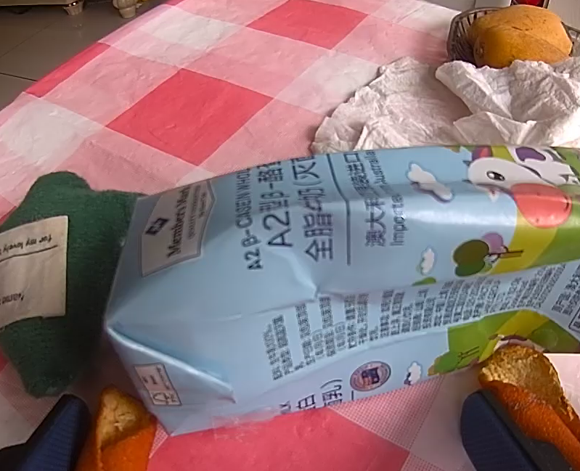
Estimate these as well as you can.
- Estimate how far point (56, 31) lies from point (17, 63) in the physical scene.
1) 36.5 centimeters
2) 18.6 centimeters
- 2) 18.6 centimeters
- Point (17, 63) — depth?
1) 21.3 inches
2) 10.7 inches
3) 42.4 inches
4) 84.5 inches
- 3) 42.4 inches
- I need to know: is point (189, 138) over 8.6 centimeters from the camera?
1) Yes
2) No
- 1) Yes
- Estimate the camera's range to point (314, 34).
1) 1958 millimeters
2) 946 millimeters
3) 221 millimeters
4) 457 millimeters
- 3) 221 millimeters
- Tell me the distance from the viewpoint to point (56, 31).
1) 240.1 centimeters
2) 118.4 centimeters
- 2) 118.4 centimeters
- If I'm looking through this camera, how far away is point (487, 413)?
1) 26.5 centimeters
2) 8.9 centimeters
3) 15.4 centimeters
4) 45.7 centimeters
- 2) 8.9 centimeters
